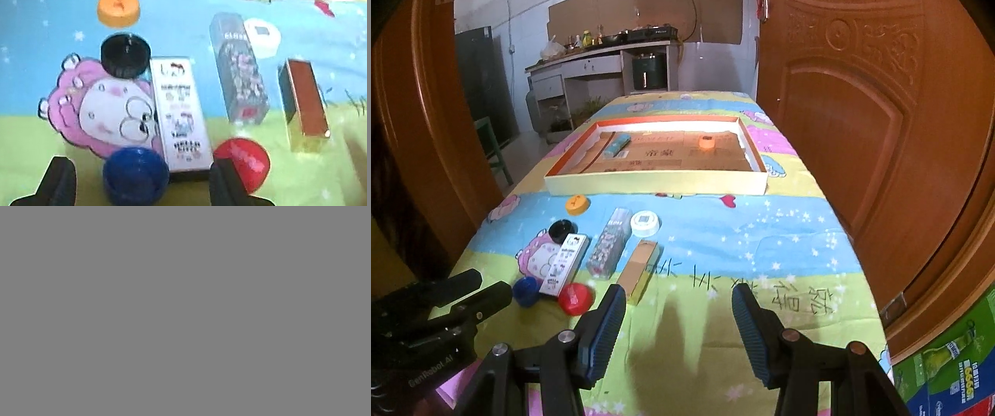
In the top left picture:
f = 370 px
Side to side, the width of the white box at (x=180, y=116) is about 2.4 cm.
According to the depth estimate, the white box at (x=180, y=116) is 19.3 cm from the camera.
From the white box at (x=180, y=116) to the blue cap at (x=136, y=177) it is 4.5 cm.
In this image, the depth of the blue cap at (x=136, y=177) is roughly 16.2 cm.
